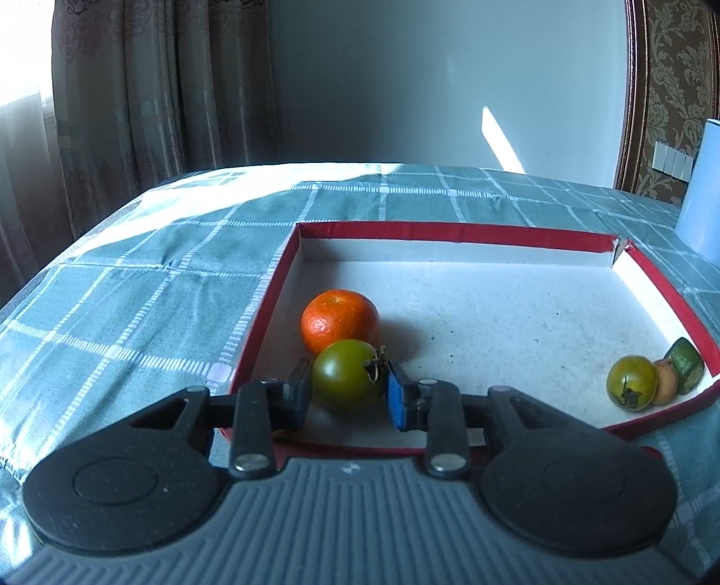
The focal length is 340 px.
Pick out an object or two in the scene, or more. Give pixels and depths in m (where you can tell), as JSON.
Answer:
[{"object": "red tray", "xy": [450, 233], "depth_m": 0.264}, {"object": "orange", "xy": [340, 321], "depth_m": 0.169}, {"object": "small brown fruit", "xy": [667, 381]}, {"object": "green tomato", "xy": [344, 380], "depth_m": 0.131}, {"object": "dark green fruit", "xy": [685, 366]}]

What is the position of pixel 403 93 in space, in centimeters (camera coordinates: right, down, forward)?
(17.3, -62.6, 95.9)

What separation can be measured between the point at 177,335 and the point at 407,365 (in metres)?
0.15

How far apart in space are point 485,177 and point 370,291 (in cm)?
38.7

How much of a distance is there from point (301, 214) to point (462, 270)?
19.5 centimetres

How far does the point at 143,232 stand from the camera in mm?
350

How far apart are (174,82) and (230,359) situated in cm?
88.0

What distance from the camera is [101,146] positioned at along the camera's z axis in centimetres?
60.1

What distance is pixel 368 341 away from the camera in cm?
17.2

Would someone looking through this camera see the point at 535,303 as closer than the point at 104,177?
Yes

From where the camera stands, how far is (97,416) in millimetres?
144

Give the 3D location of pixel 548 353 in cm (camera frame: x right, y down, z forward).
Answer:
(12.7, 4.4, 18.5)

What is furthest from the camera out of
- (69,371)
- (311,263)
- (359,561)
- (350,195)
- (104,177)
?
(104,177)

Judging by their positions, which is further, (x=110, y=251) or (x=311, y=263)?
(x=110, y=251)

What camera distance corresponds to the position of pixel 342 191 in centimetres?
42.3

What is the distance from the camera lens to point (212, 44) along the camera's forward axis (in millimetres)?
808

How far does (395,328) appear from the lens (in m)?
0.21

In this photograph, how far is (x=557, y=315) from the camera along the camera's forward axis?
0.21 meters
